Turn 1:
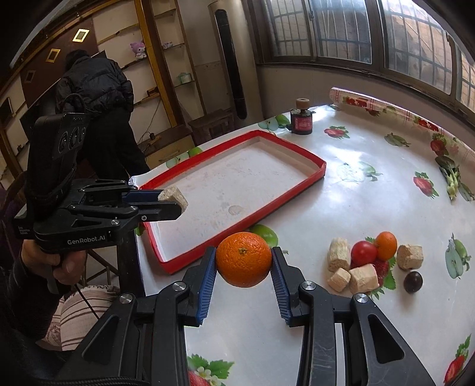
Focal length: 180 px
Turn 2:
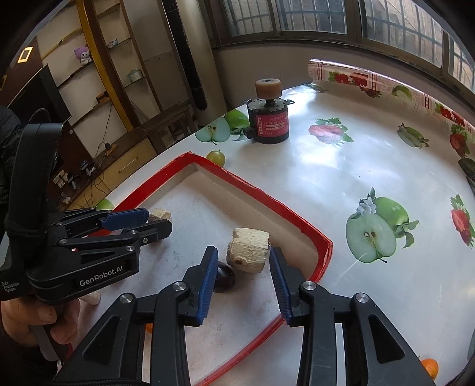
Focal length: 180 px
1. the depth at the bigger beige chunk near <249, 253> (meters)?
0.124
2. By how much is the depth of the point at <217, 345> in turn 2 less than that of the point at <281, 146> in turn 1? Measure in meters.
0.256
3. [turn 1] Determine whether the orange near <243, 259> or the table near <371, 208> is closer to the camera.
orange
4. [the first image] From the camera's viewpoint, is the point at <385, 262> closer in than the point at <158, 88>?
Yes.
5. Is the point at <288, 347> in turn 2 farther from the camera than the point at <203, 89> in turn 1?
No.
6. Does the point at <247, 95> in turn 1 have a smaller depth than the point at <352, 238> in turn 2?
No.
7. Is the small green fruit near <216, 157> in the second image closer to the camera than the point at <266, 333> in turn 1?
No.
